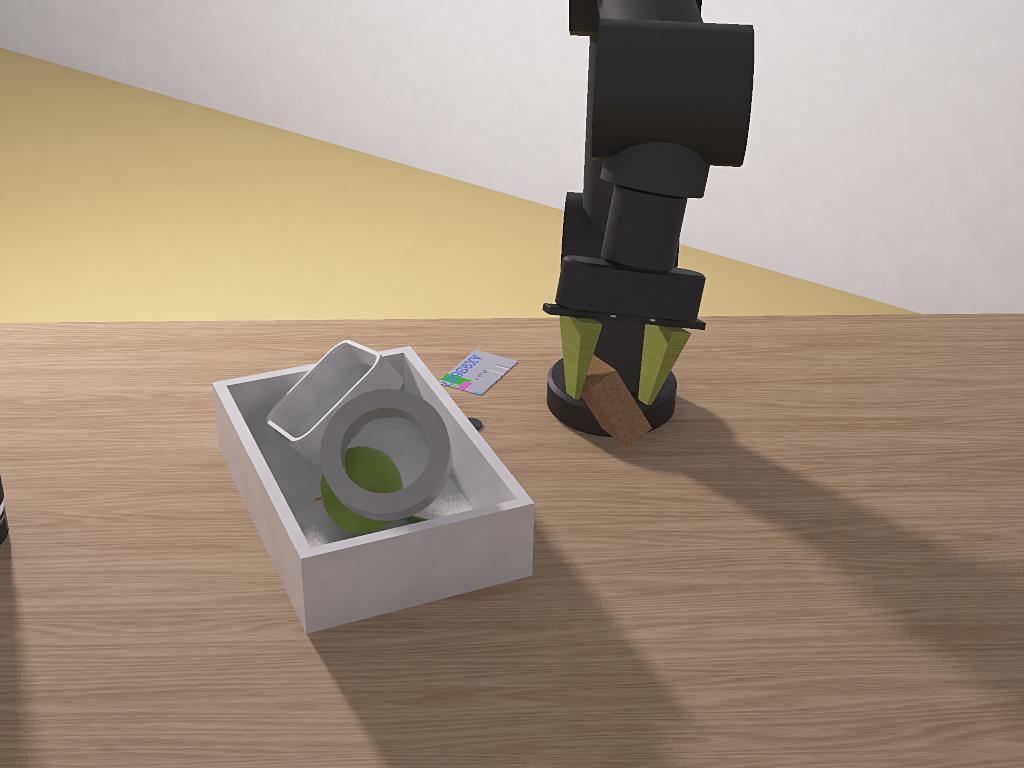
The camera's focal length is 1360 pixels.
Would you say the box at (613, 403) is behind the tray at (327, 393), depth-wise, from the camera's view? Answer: no
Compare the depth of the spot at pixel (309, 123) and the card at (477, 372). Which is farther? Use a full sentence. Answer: In this photo, of the spot at pixel (309, 123) and the card at (477, 372), the more distant one is the spot at pixel (309, 123).
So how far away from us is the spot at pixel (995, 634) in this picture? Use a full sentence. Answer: The depth of the spot at pixel (995, 634) is 1.11 m.
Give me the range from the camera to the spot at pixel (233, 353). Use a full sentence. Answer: Along the camera's viewing axis, the spot at pixel (233, 353) is 1.50 m out.
